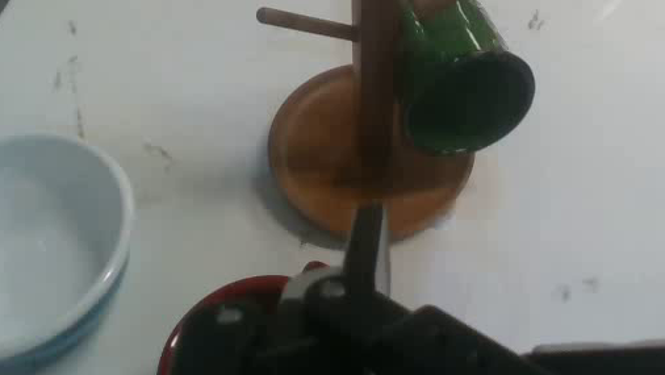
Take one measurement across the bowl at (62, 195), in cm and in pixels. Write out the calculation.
Actual span ≈ 13.1 cm
Edges: (63, 137), (63, 349)
Span in the image = 349 − 137 = 212 px
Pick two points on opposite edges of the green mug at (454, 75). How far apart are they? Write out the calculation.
Actual span ≈ 8.2 cm
Edges: (397, 84), (527, 65)
Span in the image = √((527 − 397)² + (84 − 65)²) = 131 px
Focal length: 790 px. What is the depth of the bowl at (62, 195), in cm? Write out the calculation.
Depth = focal length × actual span ÷ span in the image = 790 × 13.1 ÷ 212 = 48.8 cm
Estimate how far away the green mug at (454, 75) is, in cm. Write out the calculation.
Depth = focal length × actual span ÷ span in the image = 790 × 8.2 ÷ 131 = 49.5 cm
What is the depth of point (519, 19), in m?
0.688
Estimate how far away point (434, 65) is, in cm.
47.8
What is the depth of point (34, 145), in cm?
51.8
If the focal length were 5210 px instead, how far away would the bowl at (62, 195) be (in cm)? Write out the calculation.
Depth = focal length × actual span ÷ span in the image = 5210 × 13.1 ÷ 212 = 321.9 cm
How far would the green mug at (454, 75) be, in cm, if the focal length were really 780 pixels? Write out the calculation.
Depth = focal length × actual span ÷ span in the image = 780 × 8.2 ÷ 131 = 48.8 cm
